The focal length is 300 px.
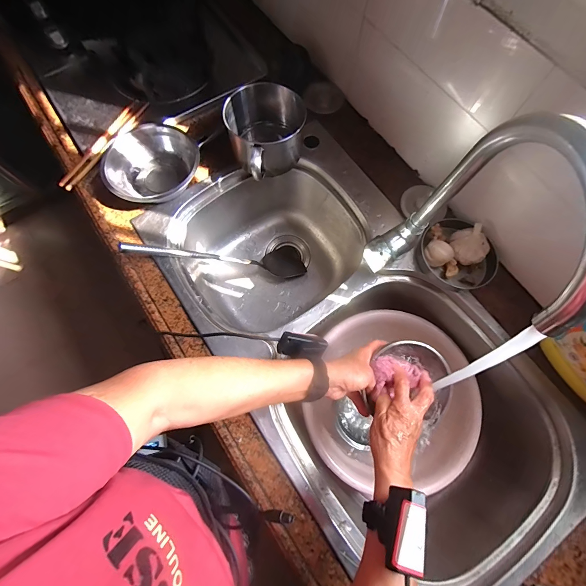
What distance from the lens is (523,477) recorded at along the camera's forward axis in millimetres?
468

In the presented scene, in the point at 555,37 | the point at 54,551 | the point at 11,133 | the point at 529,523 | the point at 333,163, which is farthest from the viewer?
the point at 11,133

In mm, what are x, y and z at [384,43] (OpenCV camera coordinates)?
(147, -401, 487)

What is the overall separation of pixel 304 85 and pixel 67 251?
135.6 centimetres

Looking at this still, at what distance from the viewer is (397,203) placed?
1.845ft

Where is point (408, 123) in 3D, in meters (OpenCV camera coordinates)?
(0.205, -0.302, 0.540)

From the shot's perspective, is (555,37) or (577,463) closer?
(555,37)

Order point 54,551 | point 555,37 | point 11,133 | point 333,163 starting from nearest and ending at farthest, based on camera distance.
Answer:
point 54,551 → point 555,37 → point 333,163 → point 11,133

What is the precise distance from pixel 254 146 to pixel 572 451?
0.672 metres

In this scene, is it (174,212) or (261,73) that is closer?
(174,212)

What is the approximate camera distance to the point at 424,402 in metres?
0.415

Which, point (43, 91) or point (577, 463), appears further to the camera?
point (43, 91)

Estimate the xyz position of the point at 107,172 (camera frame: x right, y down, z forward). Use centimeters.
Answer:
(-31.6, -20.6, 51.6)

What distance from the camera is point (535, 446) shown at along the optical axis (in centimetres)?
47.3

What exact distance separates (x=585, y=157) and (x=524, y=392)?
430 mm

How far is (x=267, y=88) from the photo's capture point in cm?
49.5

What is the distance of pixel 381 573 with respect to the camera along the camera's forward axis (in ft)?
0.987

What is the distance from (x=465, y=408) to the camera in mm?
550

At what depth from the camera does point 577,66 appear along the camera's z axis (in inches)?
12.52

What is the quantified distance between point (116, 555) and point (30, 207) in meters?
1.554

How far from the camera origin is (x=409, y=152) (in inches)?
22.50

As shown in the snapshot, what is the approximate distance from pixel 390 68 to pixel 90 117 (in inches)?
22.29

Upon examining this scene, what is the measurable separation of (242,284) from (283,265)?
109mm
